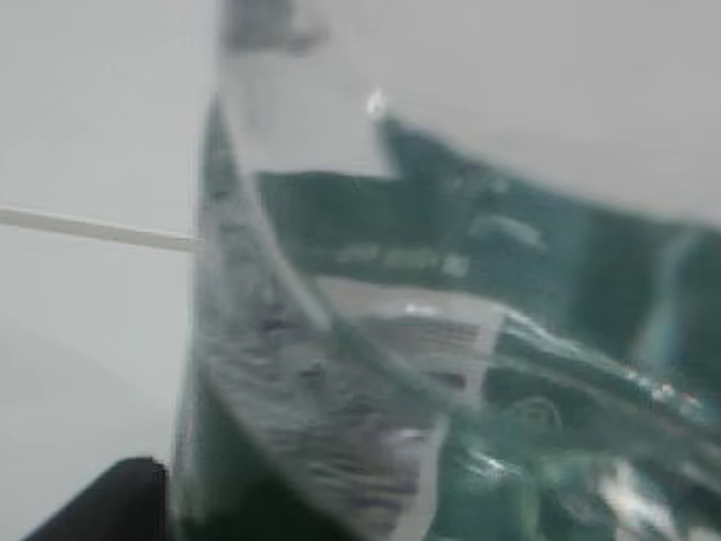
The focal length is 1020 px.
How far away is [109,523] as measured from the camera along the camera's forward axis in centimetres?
10.2

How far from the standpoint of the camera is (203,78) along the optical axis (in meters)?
0.345

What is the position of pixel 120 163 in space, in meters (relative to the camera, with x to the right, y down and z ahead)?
(-0.064, -0.029, 0.280)

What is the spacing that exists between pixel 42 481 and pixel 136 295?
0.196 feet

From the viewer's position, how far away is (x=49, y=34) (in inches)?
13.90

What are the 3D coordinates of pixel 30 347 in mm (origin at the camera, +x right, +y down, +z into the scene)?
(-64, 15, 205)

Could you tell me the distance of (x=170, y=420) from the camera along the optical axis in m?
0.193

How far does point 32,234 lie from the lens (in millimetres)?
241

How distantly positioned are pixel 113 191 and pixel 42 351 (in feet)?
0.235

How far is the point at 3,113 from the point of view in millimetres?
294

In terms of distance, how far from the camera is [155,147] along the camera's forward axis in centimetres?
29.4

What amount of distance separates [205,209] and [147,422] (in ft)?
0.278

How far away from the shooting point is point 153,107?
1.036 feet

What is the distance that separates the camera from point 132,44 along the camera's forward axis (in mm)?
359

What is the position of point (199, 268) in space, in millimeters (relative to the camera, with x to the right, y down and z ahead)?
(-37, -1, 243)
